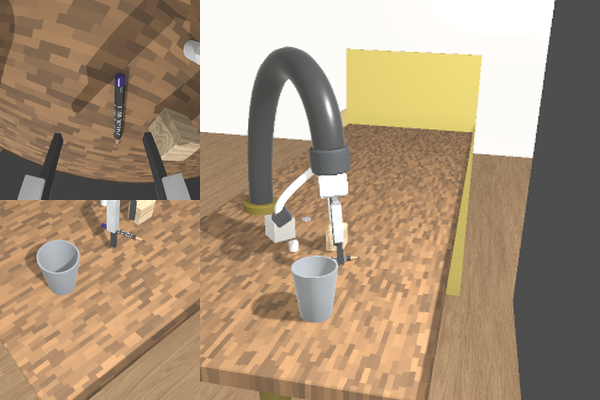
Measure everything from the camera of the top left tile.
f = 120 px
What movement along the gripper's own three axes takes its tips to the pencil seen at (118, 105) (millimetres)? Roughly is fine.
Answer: 15 millimetres to the right, then 29 millimetres up, then 13 millimetres forward
